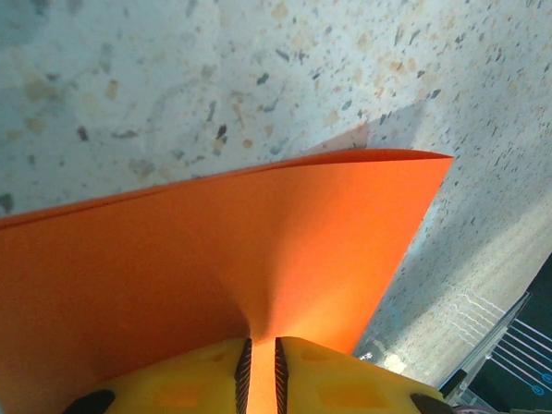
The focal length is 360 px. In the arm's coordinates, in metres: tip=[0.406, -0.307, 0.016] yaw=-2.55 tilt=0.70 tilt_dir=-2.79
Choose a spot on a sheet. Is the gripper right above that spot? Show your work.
Sheet: at (238, 249)
Spot straight below the gripper: (254, 346)
Error right in the image ≈ -0.004 m
Error up in the image ≈ 0.037 m
Image right, in the arm's axes = (cos(yaw), sin(yaw)) = (cos(-2.55), sin(-2.55)) = (-0.830, -0.558)
Image up, in the arm's axes = (-sin(yaw), cos(yaw)) = (0.558, -0.830)
Move = error right · image right + error up · image up = -0.004 · (-0.830, -0.558) + 0.037 · (0.558, -0.830) = (0.024, -0.028) m
New position = tip + move = (0.406, -0.307) + (0.024, -0.028) = (0.430, -0.335) m
Length of the move = √(0.024² + (-0.028)²) = 0.037 m
Lined up (within 0.02 m)? 0.037 ≥ 0.02, so no
